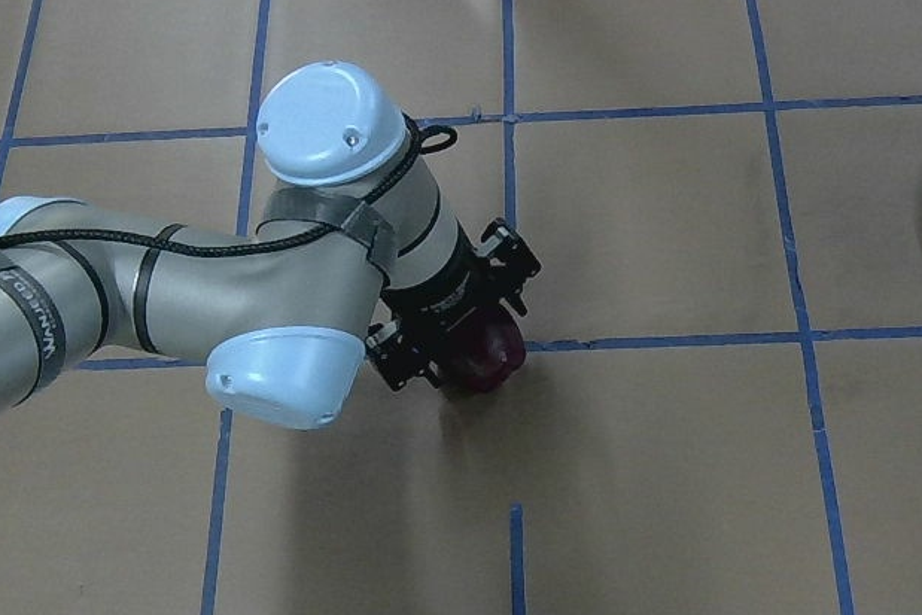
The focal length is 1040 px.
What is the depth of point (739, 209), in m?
0.93
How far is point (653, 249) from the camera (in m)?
0.92
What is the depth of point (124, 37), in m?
1.05
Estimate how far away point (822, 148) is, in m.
0.95
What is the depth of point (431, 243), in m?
0.65
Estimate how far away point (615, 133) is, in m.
0.97
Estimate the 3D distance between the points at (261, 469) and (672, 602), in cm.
34.5
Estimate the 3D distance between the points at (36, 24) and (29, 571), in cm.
57.2
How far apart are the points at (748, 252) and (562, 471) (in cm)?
25.9
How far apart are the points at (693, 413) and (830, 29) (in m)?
0.42
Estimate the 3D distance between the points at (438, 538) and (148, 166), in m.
0.46
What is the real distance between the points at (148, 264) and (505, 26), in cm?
58.3
